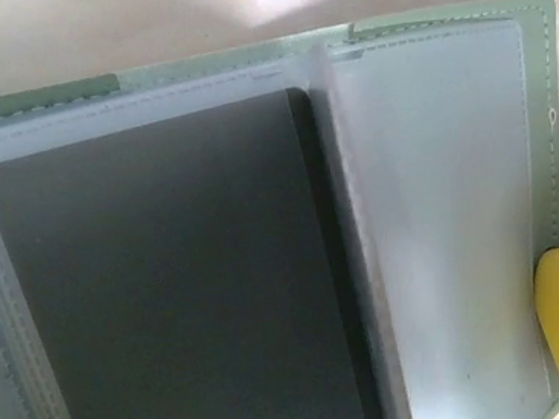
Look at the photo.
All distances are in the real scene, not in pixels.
The straight-line distance between the spot at (386, 169) and the spot at (492, 93) is 35mm.
The straight-line distance between the spot at (492, 211) and the spot at (546, 258) is 20mm.
The straight-line distance between the spot at (273, 111) and the spot at (6, 340) is 57mm.
Of the spot at (224, 127) and the spot at (492, 211), the one sitting further away is the spot at (492, 211).
The distance from the camera to the spot at (273, 111) is 107mm.
The z-distance from the camera to the spot at (492, 93) is 132mm.
The camera's distance to the spot at (546, 258) comes out to 140mm.
The camera sees the spot at (6, 340) at a depth of 89mm.
